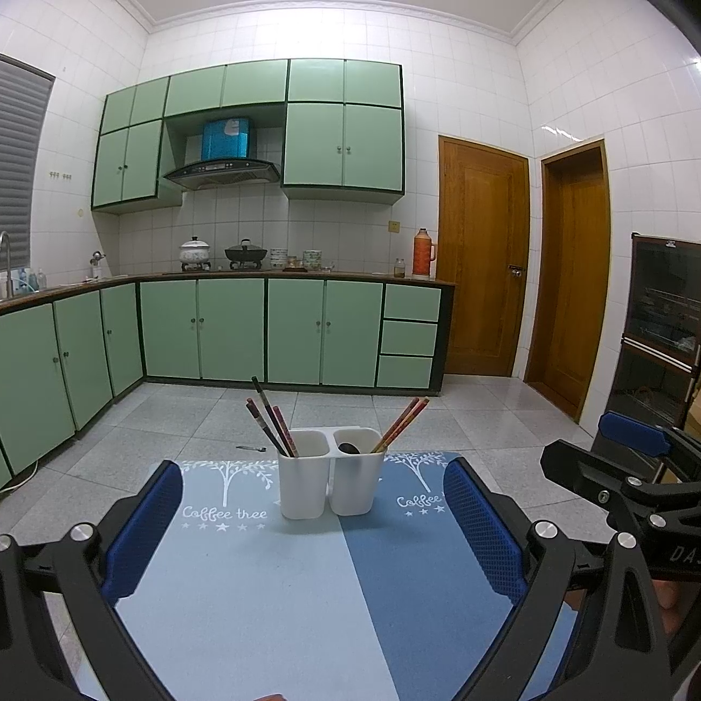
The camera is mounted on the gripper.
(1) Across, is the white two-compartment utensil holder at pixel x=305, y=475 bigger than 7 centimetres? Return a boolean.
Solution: true
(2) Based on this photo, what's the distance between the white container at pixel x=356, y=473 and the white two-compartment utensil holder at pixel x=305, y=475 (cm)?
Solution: roughly 7.0 centimetres
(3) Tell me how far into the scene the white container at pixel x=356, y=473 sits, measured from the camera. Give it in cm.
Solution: roughly 43.9 centimetres
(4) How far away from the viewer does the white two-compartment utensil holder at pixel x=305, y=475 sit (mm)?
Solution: roughly 430 millimetres
